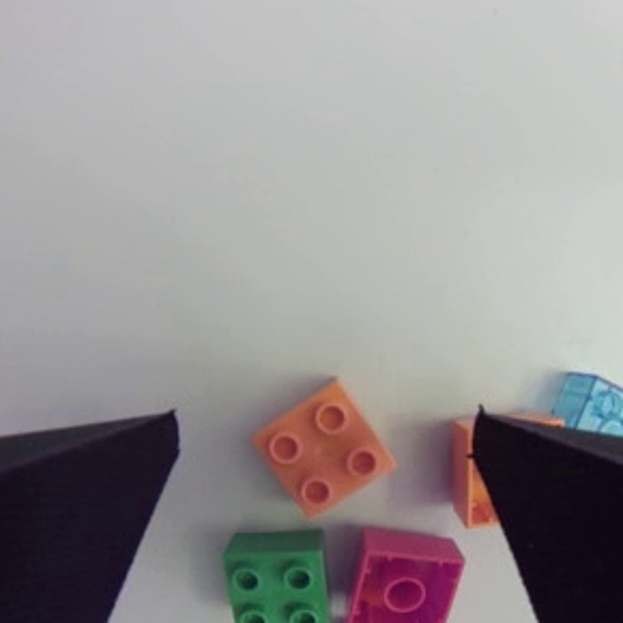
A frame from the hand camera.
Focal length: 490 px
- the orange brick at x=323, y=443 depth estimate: 5 inches
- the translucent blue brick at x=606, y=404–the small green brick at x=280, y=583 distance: 5 inches
